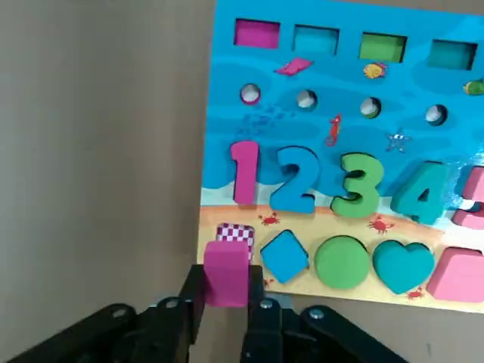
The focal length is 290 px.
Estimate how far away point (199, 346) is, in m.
0.209
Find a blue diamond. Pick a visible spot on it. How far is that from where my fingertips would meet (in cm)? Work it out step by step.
Where the fingertips would meet: at (227, 280), depth ≈ 15.6 cm
Blue diamond: at (283, 255), depth ≈ 17.7 cm
Ahead = object depth - fingertip depth = 17.7 - 15.6 = 2.1 cm
Right of the fingertips ≈ 3.3 cm
Down from the fingertips ≈ -0.9 cm
Total distance = √(ahead² + right² + down²) = √(2.1² + 3.3² + (-0.9)²) = 4.0 cm
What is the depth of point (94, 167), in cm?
18.2
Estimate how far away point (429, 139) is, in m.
0.165
